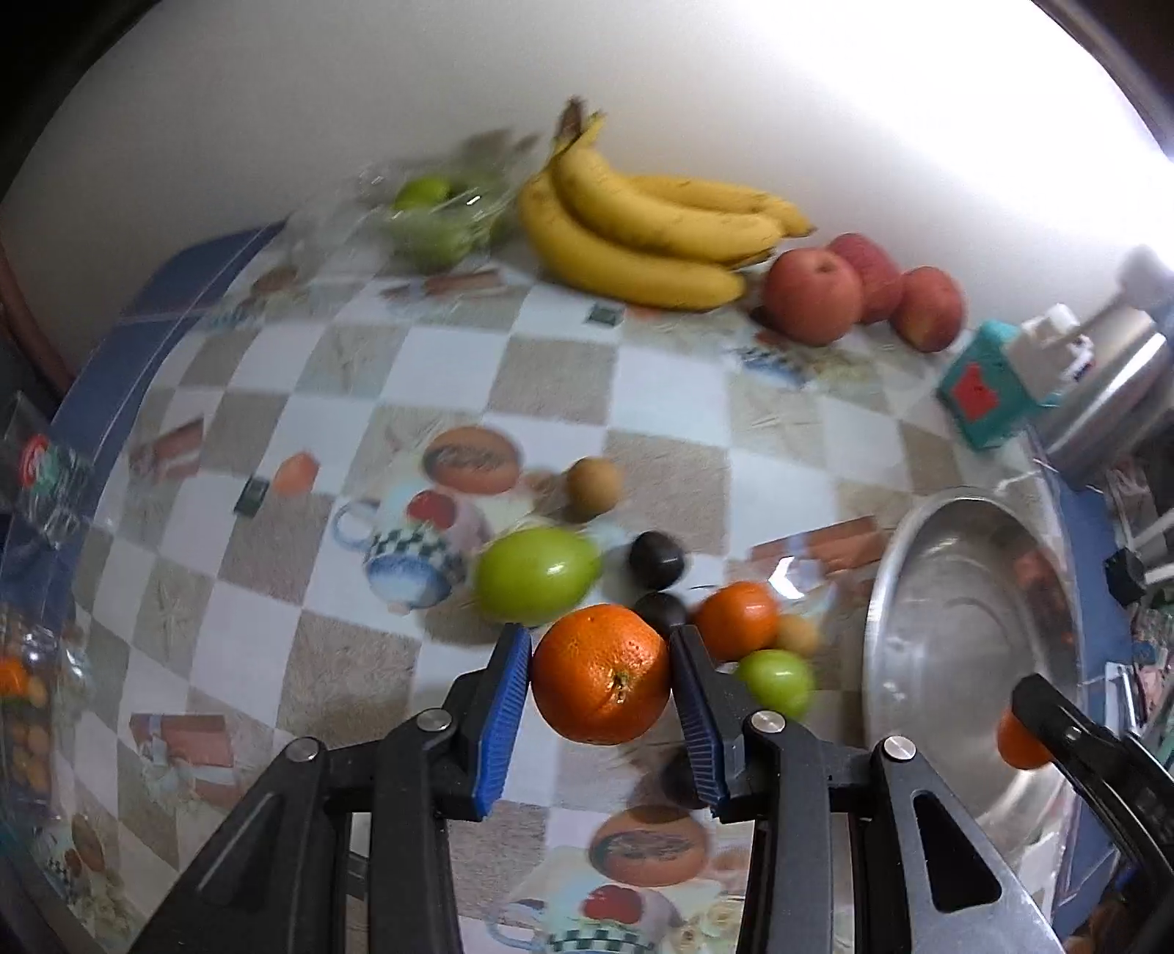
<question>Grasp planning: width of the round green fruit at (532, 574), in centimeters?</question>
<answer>5</answer>
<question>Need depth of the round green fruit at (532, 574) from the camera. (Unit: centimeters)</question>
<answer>17</answer>
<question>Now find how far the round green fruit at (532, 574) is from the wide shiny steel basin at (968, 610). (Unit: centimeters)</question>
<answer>26</answer>
